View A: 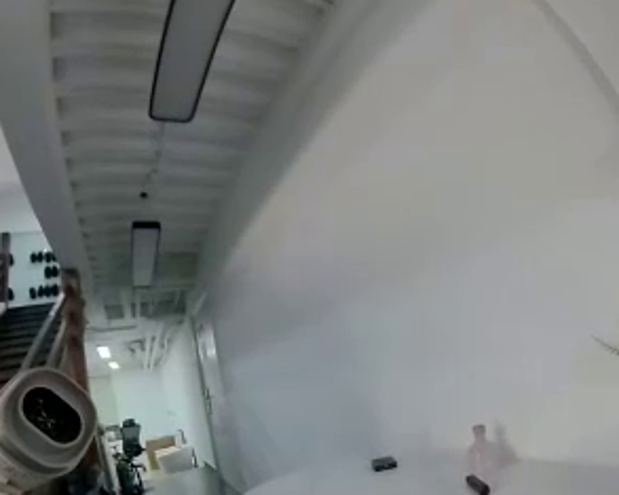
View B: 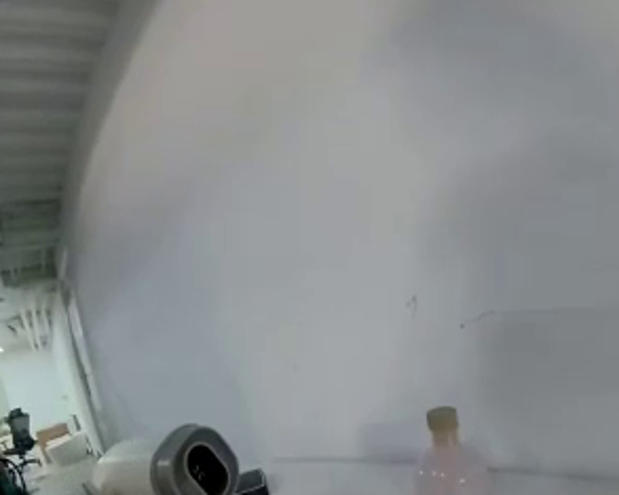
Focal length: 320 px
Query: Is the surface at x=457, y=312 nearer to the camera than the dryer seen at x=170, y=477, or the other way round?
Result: The dryer seen at x=170, y=477.
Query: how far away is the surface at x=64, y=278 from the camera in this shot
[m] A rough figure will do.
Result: About 2.5 meters.
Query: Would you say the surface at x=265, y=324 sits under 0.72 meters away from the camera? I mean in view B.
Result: Yep.
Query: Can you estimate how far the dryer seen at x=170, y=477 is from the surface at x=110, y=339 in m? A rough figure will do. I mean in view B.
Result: About 1.6 meters.
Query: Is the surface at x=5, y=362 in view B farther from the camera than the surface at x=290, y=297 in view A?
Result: Yep.
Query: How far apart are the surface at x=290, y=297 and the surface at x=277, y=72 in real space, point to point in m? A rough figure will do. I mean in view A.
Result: About 1.2 meters.
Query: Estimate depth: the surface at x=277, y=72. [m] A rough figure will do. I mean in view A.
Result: About 1.7 meters.
